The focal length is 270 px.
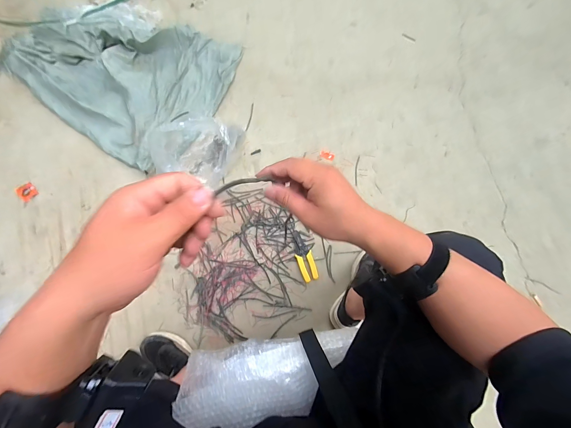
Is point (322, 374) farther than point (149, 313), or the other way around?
point (149, 313)

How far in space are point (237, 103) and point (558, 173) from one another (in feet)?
3.795

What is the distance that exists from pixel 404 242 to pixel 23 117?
1.372 m

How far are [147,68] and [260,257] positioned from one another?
2.890 feet

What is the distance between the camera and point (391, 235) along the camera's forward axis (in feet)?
0.955

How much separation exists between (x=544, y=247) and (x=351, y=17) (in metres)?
1.145

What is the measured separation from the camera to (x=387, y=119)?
995 mm

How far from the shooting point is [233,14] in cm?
120.0

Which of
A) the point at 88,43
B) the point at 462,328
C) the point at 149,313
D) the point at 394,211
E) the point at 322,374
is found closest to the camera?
the point at 462,328

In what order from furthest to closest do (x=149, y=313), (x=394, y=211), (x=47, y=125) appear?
(x=47, y=125) → (x=394, y=211) → (x=149, y=313)

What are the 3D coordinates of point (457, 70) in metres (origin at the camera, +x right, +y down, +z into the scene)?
(0.693, -0.578, 1.100)

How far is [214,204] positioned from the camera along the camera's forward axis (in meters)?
0.209

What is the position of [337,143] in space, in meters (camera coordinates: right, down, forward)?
(0.185, -0.251, 0.971)

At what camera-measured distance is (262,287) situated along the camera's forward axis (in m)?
0.806

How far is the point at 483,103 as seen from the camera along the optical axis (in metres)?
1.045

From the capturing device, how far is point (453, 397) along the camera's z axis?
13.30 inches

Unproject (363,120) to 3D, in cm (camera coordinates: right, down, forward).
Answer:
(28.7, -34.2, 100.0)

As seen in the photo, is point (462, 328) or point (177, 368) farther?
point (177, 368)

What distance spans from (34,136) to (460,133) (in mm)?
1545

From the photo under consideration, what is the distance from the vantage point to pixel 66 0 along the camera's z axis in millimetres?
1176

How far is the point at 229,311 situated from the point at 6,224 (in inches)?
30.91

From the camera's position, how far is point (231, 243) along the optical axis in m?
0.853

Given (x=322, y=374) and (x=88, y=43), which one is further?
(x=88, y=43)
